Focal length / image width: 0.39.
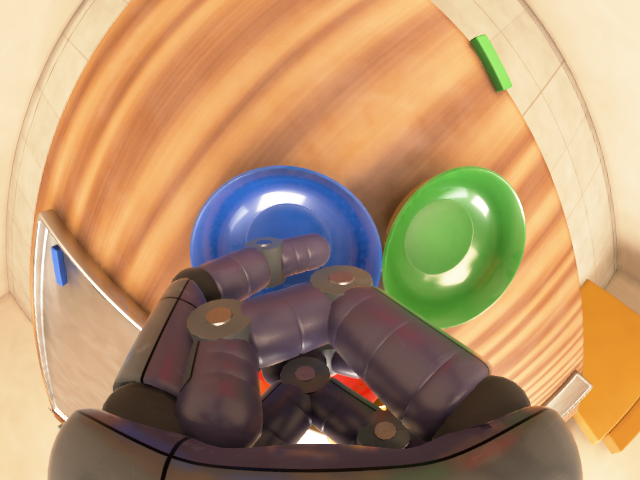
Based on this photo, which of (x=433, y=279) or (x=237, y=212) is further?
(x=433, y=279)

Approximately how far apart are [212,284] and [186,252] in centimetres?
12.7

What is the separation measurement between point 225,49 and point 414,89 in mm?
143

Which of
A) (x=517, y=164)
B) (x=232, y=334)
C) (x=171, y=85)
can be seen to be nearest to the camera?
(x=232, y=334)

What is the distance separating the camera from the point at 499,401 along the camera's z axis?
0.102 feet

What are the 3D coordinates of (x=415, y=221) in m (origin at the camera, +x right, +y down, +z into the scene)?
(0.072, -0.014, 0.178)

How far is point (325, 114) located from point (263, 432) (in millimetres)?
180

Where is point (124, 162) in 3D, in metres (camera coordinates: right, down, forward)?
(-0.168, -0.067, 0.162)

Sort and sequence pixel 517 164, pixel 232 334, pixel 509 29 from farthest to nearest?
pixel 509 29, pixel 517 164, pixel 232 334

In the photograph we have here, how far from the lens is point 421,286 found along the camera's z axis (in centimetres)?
19.1

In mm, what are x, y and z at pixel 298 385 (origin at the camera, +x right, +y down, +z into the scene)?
(-9, 58, 88)

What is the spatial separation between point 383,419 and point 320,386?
0.093 feet

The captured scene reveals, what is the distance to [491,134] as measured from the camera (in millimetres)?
161

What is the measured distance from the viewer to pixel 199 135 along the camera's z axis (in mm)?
160

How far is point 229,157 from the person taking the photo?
166mm

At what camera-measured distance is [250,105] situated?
0.154 m

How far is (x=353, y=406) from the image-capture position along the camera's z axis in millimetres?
78

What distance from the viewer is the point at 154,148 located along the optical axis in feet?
0.525

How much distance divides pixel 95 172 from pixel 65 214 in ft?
0.260

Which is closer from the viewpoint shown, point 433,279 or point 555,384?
point 433,279

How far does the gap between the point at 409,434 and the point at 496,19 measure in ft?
4.737

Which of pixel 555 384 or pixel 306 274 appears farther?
pixel 555 384

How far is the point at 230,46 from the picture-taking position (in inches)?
5.41
